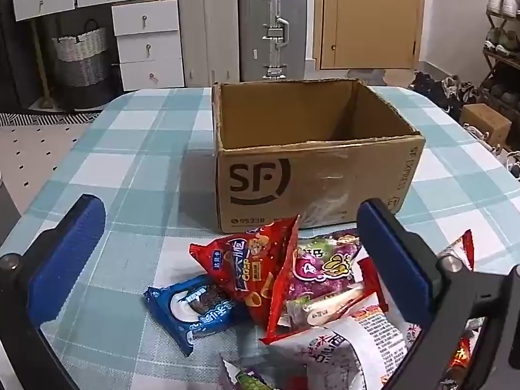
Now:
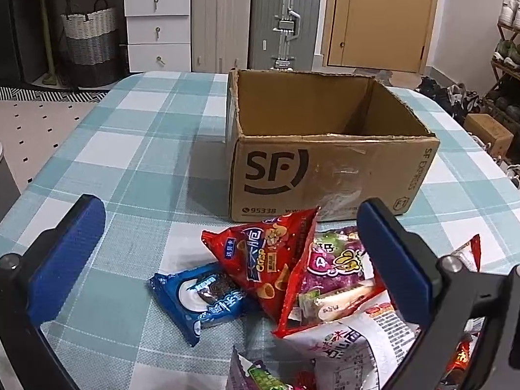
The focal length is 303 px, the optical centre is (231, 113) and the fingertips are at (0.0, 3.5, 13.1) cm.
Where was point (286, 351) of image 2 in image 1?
[277, 357]
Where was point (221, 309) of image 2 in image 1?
[212, 319]
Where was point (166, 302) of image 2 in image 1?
[160, 314]
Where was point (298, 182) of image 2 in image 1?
[283, 191]
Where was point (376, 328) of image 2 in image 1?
[361, 331]
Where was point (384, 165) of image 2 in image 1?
[370, 167]
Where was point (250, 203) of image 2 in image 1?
[237, 214]
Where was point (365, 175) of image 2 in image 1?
[350, 179]
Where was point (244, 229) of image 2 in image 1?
[228, 240]
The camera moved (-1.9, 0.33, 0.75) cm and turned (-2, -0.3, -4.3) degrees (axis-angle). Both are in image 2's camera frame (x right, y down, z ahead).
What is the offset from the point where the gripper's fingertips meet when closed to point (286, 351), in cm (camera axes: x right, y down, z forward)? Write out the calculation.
In image 1: (277, 357)
Lens distortion: too large to triangulate
Estimated depth ≈ 18.6 cm
Right of the camera ≈ 4.5 cm
Down from the camera ≈ 19.4 cm
From the fingertips = (right, down, depth) − fingertips = (4.5, 19.4, 18.6) − (0.0, 3.5, 13.1) = (4.5, 15.9, 5.5) cm
Between the fingers? no
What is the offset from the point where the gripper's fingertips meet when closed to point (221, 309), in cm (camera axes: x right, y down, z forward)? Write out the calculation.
In image 1: (212, 319)
Lens distortion: too large to triangulate
Estimated depth ≈ 20.9 cm
Right of the camera ≈ -0.8 cm
Down from the camera ≈ 16.0 cm
From the fingertips = (right, down, depth) − fingertips = (-0.8, 16.0, 20.9) − (0.0, 3.5, 13.1) = (-0.8, 12.5, 7.8) cm
Between the fingers? no
